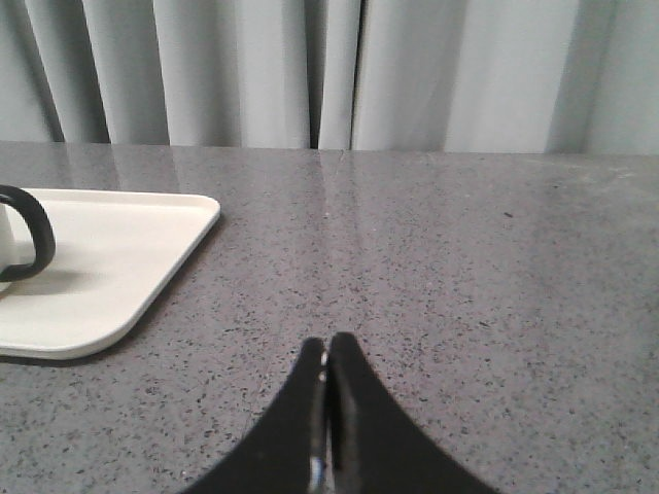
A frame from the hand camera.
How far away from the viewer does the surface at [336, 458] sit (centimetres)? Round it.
around 9 centimetres
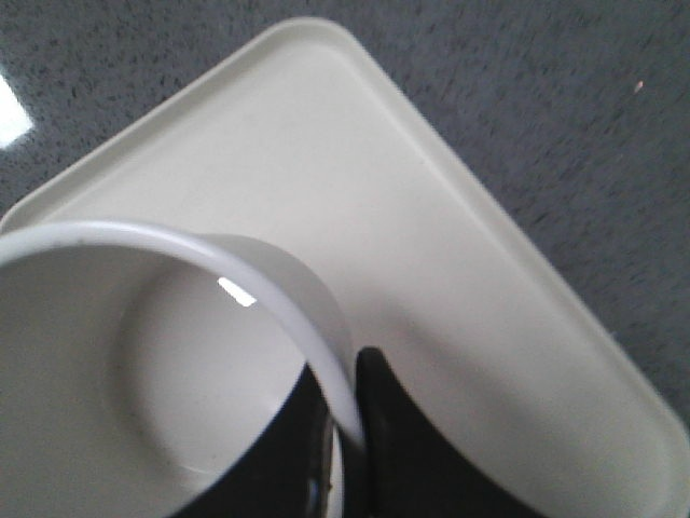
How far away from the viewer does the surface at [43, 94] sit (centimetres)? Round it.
around 30 centimetres
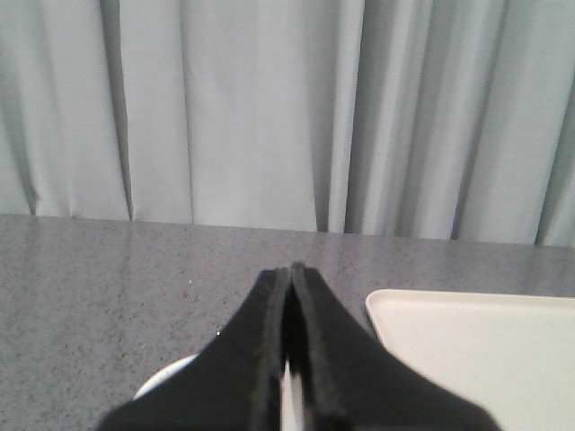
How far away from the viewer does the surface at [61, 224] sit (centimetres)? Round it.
around 62 centimetres
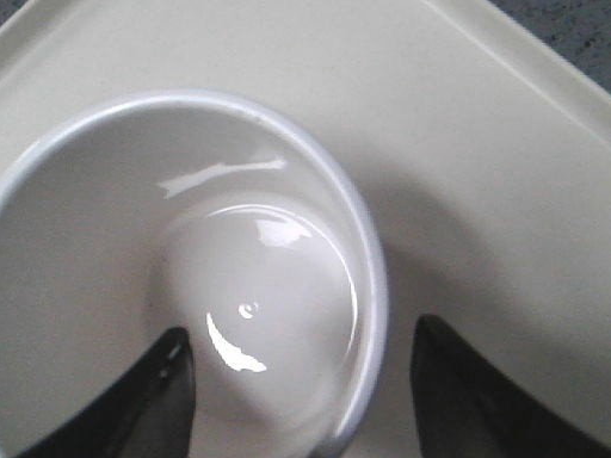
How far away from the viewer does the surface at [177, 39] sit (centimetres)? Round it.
around 23 centimetres
